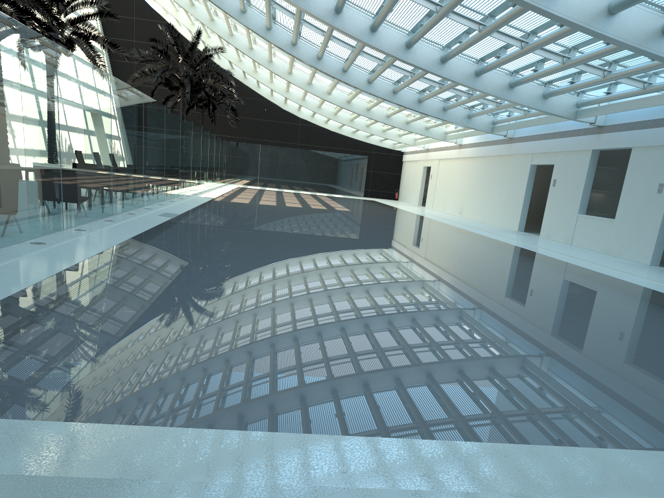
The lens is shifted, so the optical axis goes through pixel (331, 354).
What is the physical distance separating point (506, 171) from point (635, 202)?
853cm

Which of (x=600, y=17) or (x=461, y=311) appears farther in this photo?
(x=600, y=17)

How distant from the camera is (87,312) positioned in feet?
15.5

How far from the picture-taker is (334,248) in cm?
1056

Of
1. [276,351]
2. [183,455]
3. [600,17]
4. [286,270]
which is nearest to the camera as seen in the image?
[183,455]

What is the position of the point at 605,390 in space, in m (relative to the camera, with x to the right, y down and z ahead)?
(1.99, 0.27, 4.11)

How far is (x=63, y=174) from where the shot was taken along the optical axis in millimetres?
8722

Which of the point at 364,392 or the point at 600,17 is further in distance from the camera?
the point at 600,17

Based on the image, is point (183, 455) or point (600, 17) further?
point (600, 17)

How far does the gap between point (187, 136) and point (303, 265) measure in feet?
48.1

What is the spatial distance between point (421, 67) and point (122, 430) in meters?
14.1

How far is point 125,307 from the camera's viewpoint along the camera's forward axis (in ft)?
16.4

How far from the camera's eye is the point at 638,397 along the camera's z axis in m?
4.03

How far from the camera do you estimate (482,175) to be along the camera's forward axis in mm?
23794

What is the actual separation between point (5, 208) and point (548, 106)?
13348 mm

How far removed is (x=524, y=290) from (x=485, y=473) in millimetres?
5962

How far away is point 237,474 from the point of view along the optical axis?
2.44m

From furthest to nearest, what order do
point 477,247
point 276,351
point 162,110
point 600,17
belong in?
point 162,110
point 477,247
point 600,17
point 276,351

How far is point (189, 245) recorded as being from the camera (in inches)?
354

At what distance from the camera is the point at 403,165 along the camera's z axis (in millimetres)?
38632

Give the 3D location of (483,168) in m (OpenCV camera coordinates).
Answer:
(6.37, -7.82, 23.78)

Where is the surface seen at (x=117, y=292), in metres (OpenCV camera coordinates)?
(-2.08, -0.60, 5.48)

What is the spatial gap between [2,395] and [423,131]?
26.2 meters
